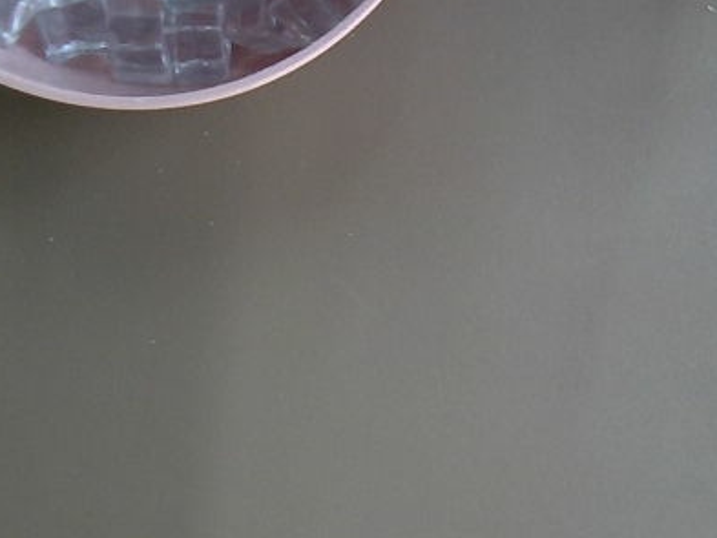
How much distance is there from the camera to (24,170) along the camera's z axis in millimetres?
350

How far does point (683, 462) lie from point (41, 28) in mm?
306

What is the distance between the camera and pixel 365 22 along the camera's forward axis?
350mm

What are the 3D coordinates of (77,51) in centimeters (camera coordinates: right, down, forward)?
(-9.7, -7.5, 30.0)

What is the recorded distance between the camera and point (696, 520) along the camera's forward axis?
1.184ft

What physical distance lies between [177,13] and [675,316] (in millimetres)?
233

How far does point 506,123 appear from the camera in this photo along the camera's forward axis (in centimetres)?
35.1

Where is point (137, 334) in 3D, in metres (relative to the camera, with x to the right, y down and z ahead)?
(-0.092, 0.027, 0.354)

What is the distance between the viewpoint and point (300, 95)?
0.35m

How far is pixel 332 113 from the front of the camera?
35.0 centimetres

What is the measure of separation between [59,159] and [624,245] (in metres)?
0.24

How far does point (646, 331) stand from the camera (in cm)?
35.7

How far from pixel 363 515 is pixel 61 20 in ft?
0.74

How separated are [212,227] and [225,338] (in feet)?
0.15

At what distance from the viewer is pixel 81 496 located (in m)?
0.36

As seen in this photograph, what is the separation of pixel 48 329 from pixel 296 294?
10.3 centimetres

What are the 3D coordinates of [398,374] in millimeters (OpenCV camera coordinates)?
(17, 45, 356)

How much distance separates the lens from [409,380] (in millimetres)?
356
